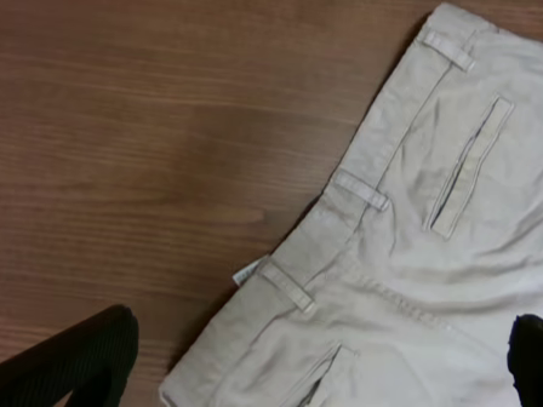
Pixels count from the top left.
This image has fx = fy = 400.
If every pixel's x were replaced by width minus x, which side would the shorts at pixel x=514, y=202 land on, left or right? left
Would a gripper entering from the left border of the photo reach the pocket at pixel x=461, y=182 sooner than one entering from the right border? no
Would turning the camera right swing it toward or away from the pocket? toward
